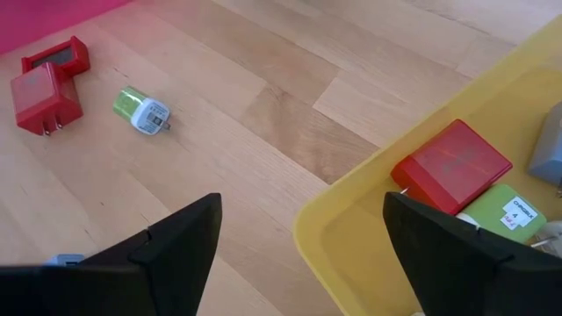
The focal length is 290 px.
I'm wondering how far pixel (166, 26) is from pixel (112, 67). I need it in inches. around 2.8 in
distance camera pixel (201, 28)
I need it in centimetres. around 29.7 cm
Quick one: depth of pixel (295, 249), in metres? around 0.207 m
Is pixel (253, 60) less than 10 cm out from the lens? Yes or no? no
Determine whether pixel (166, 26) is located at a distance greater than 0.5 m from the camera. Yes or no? no
